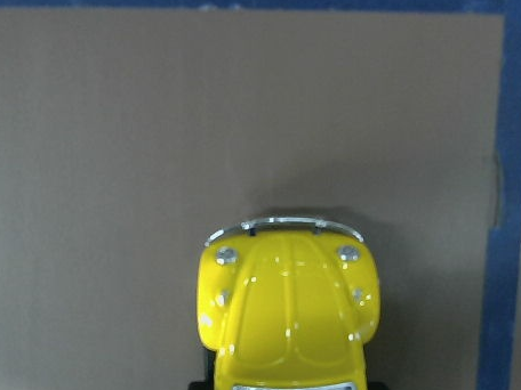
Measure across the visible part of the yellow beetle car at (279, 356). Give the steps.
Real size: about 3.6 cm
Edges: (215, 356), (363, 356)
Apparent size = 363 - 215 = 148 px
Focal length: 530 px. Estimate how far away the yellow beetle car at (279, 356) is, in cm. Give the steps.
Depth = focal length * real size / apparent size = 530 * 3.6 / 148 = 12.9 cm
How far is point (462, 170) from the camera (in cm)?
15.1
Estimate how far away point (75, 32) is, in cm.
14.6
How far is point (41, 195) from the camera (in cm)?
15.2
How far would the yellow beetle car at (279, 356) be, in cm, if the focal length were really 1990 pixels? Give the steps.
Depth = focal length * real size / apparent size = 1990 * 3.6 / 148 = 48.4 cm
